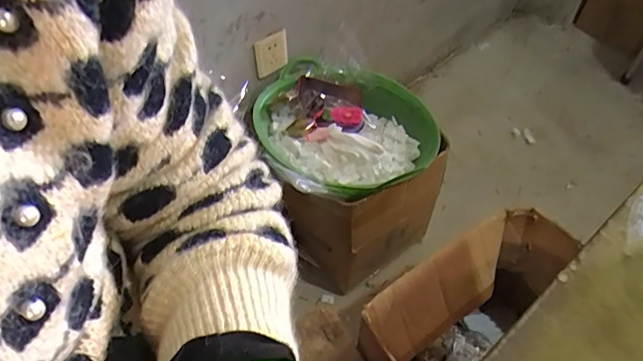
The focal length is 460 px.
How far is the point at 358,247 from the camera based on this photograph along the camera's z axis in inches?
37.35

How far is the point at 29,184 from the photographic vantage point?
6.70 inches

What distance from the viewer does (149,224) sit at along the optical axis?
27.5cm

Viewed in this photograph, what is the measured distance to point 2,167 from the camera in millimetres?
158

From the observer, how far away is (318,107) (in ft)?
3.291

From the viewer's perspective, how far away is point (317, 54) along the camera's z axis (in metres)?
1.110

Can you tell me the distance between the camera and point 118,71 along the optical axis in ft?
0.625

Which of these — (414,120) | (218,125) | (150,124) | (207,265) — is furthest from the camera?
(414,120)

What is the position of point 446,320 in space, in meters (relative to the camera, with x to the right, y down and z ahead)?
(0.220, 0.247, 0.800)

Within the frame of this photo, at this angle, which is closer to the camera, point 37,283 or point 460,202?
point 37,283

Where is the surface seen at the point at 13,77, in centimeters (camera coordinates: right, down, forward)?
(-11.1, -3.7, 16.4)

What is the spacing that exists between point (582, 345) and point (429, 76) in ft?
4.646

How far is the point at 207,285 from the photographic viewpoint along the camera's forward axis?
9.62 inches

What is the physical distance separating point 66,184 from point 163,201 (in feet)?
0.252

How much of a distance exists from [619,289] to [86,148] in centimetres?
32.2

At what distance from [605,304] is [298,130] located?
758 millimetres

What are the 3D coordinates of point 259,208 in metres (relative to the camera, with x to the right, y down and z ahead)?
(-0.039, 0.018, 0.290)

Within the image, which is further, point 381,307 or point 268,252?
point 381,307

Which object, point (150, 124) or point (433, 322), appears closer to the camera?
point (150, 124)

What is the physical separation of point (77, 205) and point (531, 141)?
1.385 m

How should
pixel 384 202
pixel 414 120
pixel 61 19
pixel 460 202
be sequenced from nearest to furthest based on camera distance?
pixel 61 19
pixel 384 202
pixel 414 120
pixel 460 202

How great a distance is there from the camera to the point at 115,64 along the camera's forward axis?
0.188 meters

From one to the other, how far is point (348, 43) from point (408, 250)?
0.515m
